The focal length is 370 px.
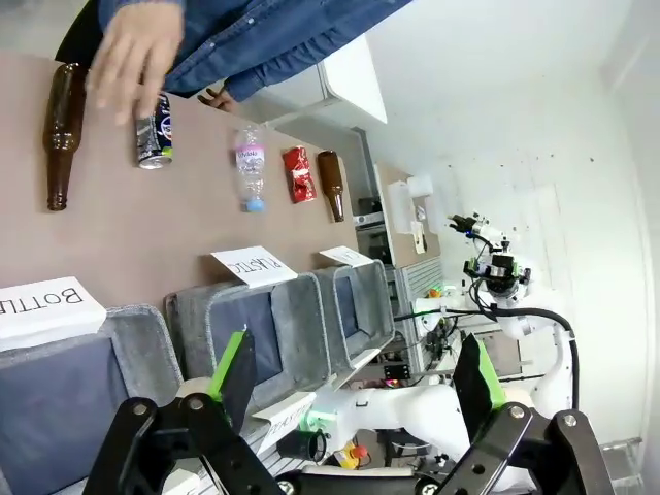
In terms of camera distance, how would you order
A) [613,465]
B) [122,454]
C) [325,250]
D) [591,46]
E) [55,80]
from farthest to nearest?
[613,465], [591,46], [325,250], [55,80], [122,454]

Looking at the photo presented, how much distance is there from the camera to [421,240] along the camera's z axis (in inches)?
95.26

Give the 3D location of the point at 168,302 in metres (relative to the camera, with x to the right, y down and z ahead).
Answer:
(-0.238, 0.073, 0.512)

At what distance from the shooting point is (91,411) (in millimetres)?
368

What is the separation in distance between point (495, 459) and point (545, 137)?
11.379 ft

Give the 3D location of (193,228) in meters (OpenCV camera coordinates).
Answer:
(-0.225, -0.040, 0.586)

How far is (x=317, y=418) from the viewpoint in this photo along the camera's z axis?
962mm

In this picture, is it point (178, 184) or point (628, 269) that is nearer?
point (178, 184)

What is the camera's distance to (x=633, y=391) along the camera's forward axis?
2472 millimetres

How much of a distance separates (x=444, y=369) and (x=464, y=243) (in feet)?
4.32

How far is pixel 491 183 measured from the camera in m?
3.11

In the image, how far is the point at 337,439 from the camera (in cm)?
96.8

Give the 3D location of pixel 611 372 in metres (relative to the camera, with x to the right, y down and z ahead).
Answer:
(2.563, 1.095, 2.608)

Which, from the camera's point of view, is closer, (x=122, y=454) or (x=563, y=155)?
(x=122, y=454)

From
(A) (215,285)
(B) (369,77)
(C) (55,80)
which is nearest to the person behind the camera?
(C) (55,80)

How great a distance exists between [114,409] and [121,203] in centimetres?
28.2

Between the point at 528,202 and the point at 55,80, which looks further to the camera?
the point at 528,202

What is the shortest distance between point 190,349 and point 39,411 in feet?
0.74

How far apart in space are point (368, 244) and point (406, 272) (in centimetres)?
124.7

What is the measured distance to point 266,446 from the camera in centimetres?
59.0

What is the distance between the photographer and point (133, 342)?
0.43m

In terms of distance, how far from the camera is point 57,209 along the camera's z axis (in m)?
0.36

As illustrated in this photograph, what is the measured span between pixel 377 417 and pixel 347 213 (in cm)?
58.2
